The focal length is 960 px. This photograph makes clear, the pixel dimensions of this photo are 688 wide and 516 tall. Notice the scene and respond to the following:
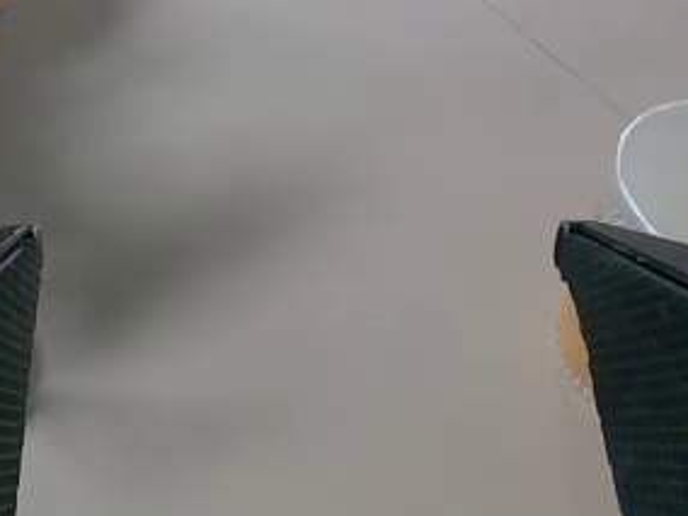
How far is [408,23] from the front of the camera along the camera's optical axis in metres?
0.433

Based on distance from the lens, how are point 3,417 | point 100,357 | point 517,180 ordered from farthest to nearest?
1. point 517,180
2. point 100,357
3. point 3,417

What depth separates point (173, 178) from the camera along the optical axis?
1.169 feet

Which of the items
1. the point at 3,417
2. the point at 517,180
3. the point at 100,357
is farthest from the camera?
the point at 517,180

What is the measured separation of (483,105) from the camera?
40.8 cm

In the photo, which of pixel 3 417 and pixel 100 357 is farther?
pixel 100 357

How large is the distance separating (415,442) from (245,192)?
110 mm

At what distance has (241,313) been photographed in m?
0.328

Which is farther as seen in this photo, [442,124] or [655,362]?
[442,124]

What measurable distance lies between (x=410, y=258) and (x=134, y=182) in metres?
0.105

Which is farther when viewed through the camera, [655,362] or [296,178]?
[296,178]

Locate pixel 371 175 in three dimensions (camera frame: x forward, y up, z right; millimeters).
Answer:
(374, 32, 10)

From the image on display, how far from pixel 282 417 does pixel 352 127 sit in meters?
0.132

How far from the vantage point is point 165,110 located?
376 mm

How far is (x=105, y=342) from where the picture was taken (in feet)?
1.019

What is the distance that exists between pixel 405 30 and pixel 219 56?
0.088 m

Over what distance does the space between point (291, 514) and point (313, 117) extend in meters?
0.164

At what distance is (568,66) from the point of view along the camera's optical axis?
1.414ft

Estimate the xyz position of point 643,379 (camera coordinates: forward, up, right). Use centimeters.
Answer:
(9.1, -1.1, 2.6)

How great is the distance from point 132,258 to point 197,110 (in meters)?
0.078

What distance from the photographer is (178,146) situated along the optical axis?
366 millimetres

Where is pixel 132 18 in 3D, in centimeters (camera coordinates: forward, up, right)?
(40.7, 10.6, -9.3)

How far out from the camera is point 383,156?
38.1 centimetres
